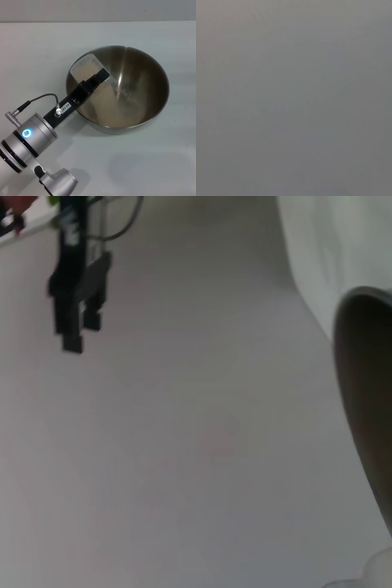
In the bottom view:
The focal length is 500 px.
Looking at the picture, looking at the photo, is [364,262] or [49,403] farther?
[49,403]

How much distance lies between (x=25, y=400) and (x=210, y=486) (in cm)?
29.6

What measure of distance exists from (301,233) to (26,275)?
1.500ft

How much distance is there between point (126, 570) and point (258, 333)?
1.115 ft

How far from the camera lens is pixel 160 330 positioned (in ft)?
2.31

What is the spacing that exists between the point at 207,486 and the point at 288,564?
0.406 feet

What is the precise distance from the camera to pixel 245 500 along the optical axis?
0.57 meters

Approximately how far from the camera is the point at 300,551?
1.741 feet

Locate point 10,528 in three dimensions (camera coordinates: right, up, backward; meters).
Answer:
(-0.227, -0.168, -0.612)

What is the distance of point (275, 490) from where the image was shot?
565 mm

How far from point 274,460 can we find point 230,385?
0.12 meters

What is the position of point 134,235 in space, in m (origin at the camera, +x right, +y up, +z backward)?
(-0.098, 0.249, -0.795)

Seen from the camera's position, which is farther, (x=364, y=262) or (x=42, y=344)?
(x=42, y=344)

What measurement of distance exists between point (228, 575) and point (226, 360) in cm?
26.9

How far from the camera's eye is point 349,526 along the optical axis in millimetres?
531

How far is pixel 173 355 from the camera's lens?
0.68m

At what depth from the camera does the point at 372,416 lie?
283mm

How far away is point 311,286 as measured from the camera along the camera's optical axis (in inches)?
23.91

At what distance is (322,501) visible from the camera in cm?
54.8

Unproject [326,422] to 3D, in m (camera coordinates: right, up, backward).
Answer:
(0.153, -0.036, -0.588)

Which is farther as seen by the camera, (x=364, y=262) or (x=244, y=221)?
(x=244, y=221)
